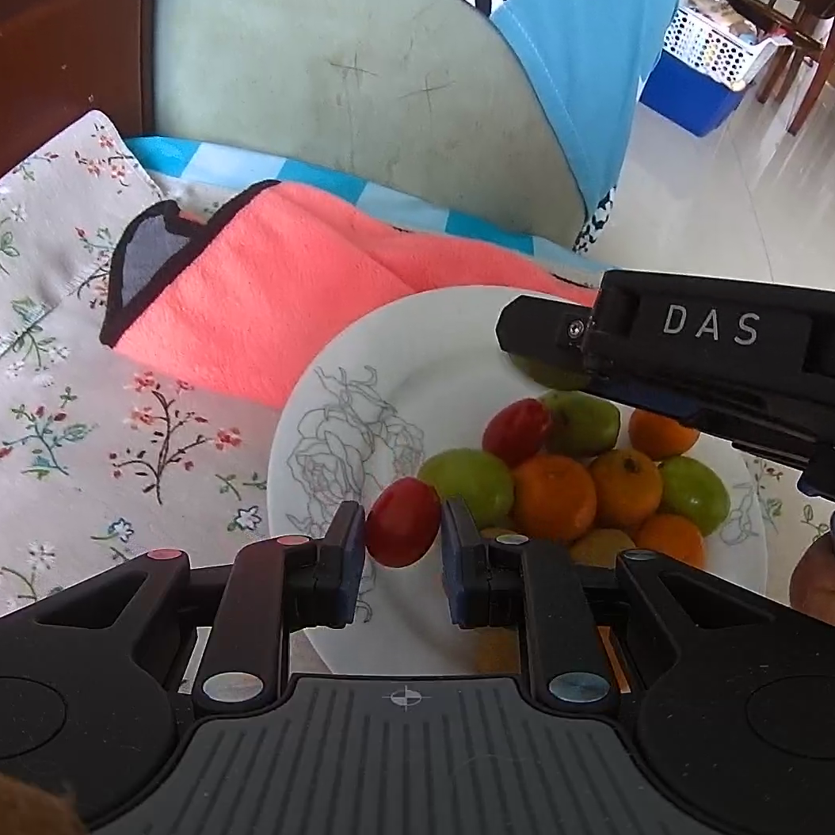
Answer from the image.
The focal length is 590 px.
the small red tomato at <405, 520> width: 1.7 cm
front-most of the small red tomato at <405, 520>, the white plate: the small red tomato
the green fruit at <475, 477> depth from viewpoint: 19.0 cm
